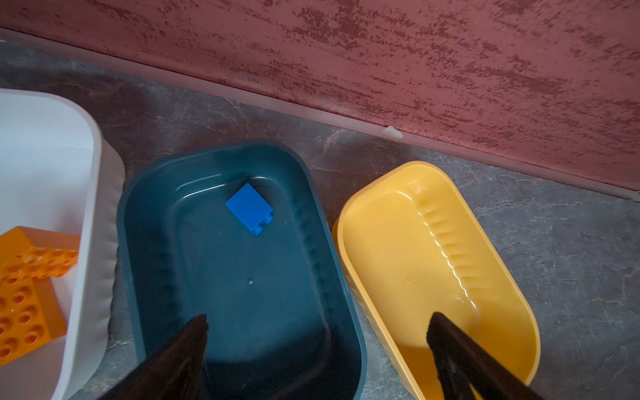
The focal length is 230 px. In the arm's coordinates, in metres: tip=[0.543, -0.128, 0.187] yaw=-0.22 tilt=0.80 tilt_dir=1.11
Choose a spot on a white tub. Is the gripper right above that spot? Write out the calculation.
White tub: pixel (93, 193)
Spot straight below the gripper: (281, 295)
Error right in the picture ≈ -0.153 m
Error up in the picture ≈ 0.078 m
Picture right, in the arm's axes = (cos(yaw), sin(yaw)) = (cos(-0.22), sin(-0.22)) = (0.976, -0.218)
Picture up, in the arm's axes = (-sin(yaw), cos(yaw)) = (0.218, 0.976)
Move = error right × picture right + error up × picture up = -0.153 × (0.976, -0.218) + 0.078 × (0.218, 0.976) = (-0.132, 0.109) m
Goal = tip + move = (0.543, -0.128) + (-0.132, 0.109) = (0.411, -0.019) m
Distance to move = √((-0.132)² + 0.109²) = 0.171 m
Lined up (within 0.02 m)? 0.171 ≥ 0.02, so no
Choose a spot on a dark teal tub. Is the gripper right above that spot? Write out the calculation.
Dark teal tub: pixel (225, 294)
Spot straight below the gripper: (281, 295)
Error right in the picture ≈ -0.058 m
Error up in the picture ≈ 0.002 m
Picture right, in the arm's axes = (cos(yaw), sin(yaw)) = (cos(-0.22), sin(-0.22)) = (0.976, -0.218)
Picture up, in the arm's axes = (-sin(yaw), cos(yaw)) = (0.218, 0.976)
Move = error right × picture right + error up × picture up = -0.058 × (0.976, -0.218) + 0.002 × (0.218, 0.976) = (-0.056, 0.015) m
Goal = tip + move = (0.543, -0.128) + (-0.056, 0.015) = (0.487, -0.113) m
Distance to move = √((-0.056)² + 0.015²) = 0.058 m
Lined up (within 0.02 m)? 0.058 ≥ 0.02, so no
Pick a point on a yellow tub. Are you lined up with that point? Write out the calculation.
Yellow tub: pixel (398, 263)
Spot straight below the gripper: (281, 295)
Error right in the picture ≈ 0.149 m
Error up in the picture ≈ 0.030 m
Picture right, in the arm's axes = (cos(yaw), sin(yaw)) = (cos(-0.22), sin(-0.22)) = (0.976, -0.218)
Picture up, in the arm's axes = (-sin(yaw), cos(yaw)) = (0.218, 0.976)
Move = error right × picture right + error up × picture up = 0.149 × (0.976, -0.218) + 0.030 × (0.218, 0.976) = (0.152, -0.003) m
Goal = tip + move = (0.543, -0.128) + (0.152, -0.003) = (0.695, -0.131) m
Distance to move = √(0.152² + (-0.003)²) = 0.152 m
Lined up (within 0.02 m)? 0.152 ≥ 0.02, so no
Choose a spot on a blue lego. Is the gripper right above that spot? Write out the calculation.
Blue lego: pixel (249, 207)
Spot straight below the gripper: (281, 295)
Error right in the picture ≈ -0.039 m
Error up in the picture ≈ 0.082 m
Picture right, in the arm's axes = (cos(yaw), sin(yaw)) = (cos(-0.22), sin(-0.22)) = (0.976, -0.218)
Picture up, in the arm's axes = (-sin(yaw), cos(yaw)) = (0.218, 0.976)
Move = error right × picture right + error up × picture up = -0.039 × (0.976, -0.218) + 0.082 × (0.218, 0.976) = (-0.020, 0.089) m
Goal = tip + move = (0.543, -0.128) + (-0.020, 0.089) = (0.523, -0.039) m
Distance to move = √((-0.020)² + 0.089²) = 0.091 m
Lined up (within 0.02 m)? 0.091 ≥ 0.02, so no
